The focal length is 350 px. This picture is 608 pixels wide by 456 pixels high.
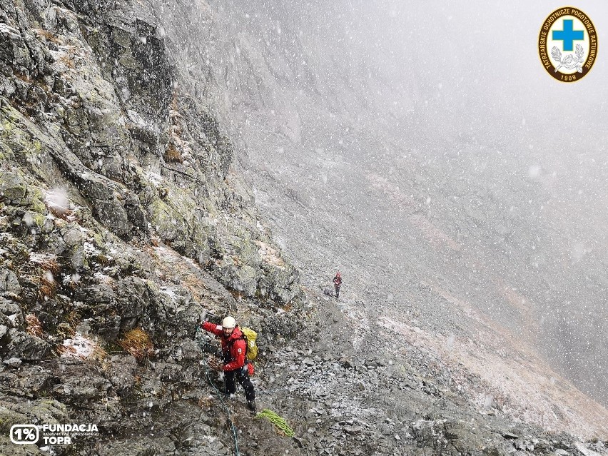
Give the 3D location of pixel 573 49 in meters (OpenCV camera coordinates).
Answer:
(13.20, -8.74, 17.39)

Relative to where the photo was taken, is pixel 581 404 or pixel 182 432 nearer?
pixel 182 432

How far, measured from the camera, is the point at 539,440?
9.41m

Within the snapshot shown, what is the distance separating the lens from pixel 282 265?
15.1m

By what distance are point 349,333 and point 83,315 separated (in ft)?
39.4

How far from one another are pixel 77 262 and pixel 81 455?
349cm

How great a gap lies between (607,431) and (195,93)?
108 feet

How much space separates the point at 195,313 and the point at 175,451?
356 cm

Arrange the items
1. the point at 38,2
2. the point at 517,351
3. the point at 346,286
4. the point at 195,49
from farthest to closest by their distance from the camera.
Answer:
the point at 195,49 → the point at 517,351 → the point at 346,286 → the point at 38,2

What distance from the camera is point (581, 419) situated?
2159 cm

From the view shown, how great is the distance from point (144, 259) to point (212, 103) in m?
18.2

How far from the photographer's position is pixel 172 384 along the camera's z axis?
7.08m

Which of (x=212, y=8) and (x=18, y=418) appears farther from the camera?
(x=212, y=8)

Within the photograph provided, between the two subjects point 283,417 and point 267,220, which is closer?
point 283,417

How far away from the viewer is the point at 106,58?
12297 millimetres

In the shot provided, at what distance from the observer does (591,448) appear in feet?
31.2

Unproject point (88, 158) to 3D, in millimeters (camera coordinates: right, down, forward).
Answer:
(-5668, -1817, 9320)

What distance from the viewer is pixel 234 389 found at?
7676mm

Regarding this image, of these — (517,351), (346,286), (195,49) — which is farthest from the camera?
(195,49)

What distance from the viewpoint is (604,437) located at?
21.0 m

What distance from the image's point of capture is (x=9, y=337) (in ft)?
17.4

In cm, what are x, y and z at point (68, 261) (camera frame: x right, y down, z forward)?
(-449, 64, 678)

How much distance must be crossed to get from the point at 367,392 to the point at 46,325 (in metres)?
8.75
